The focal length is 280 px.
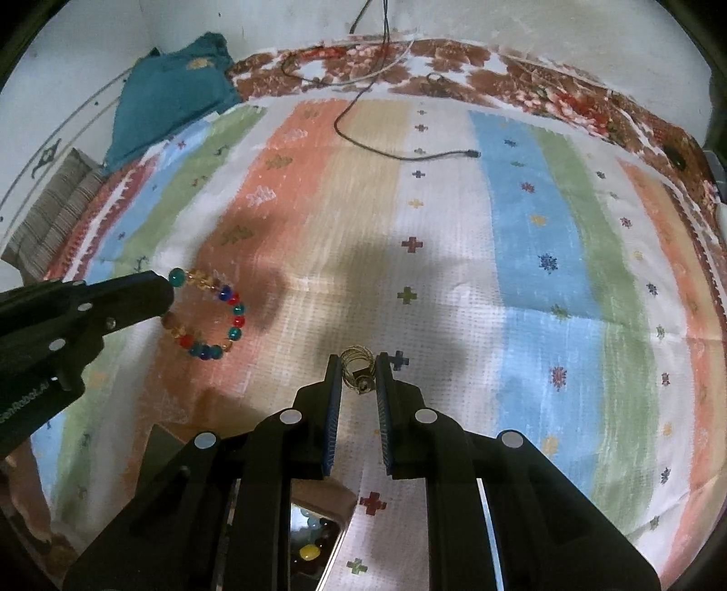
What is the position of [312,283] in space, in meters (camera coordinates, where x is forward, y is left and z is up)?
(0.252, 0.046, 0.013)

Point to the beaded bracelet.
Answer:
(214, 314)

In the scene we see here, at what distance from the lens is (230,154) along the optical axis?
14.84 inches

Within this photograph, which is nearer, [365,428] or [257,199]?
[365,428]

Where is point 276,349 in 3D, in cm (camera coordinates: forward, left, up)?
(22.6, 7.3, -4.4)

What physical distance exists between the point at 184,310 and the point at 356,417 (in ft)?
0.66

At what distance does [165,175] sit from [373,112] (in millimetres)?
396

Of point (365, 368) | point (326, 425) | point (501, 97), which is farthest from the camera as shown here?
point (501, 97)

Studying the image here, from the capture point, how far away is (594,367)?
0.18 metres

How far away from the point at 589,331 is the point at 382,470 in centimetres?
22.3

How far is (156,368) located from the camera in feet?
0.71

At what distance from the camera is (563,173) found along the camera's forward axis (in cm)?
30.8

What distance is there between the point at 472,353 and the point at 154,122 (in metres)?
0.81

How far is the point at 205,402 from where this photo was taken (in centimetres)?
20.3

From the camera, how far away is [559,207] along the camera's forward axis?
27.4 cm

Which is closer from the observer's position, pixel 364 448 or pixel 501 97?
pixel 364 448

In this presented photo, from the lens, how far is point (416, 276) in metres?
0.24

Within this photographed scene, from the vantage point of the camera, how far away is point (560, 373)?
188mm

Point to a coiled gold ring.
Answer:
[357, 359]
